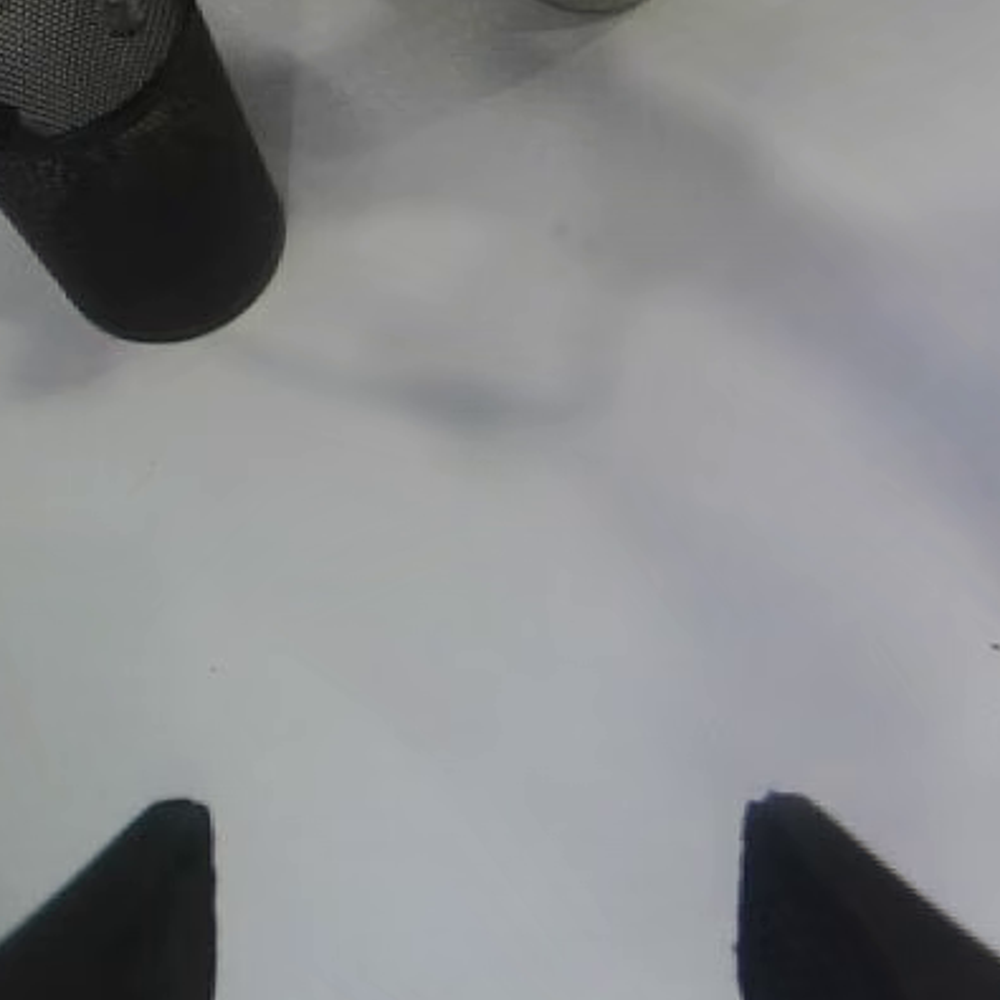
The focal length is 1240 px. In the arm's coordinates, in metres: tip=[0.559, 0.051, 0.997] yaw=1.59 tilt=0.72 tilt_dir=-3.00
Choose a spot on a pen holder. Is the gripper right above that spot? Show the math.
Pen holder: at (107, 158)
Spot straight below the gripper: (551, 958)
Error right in the picture ≈ -0.109 m
Error up in the picture ≈ 0.195 m
Picture right, in the arm's axes = (cos(yaw), sin(yaw)) = (cos(1.59), sin(1.59)) = (-0.019, 1.000)
Picture up, in the arm's axes = (-sin(yaw), cos(yaw)) = (-1.000, -0.019)
Move = error right * picture right + error up * picture up = -0.109 * (-0.019, 1.000) + 0.195 * (-1.000, -0.019) = (-0.193, -0.113) m
Target = tip + move = (0.559, 0.051) + (-0.193, -0.113) = (0.366, -0.062) m
Length of the move = sqrt((-0.193)^2 + (-0.113)^2) = 0.224 m
Lined up (within 0.02 m)? 0.224 >= 0.02, so no
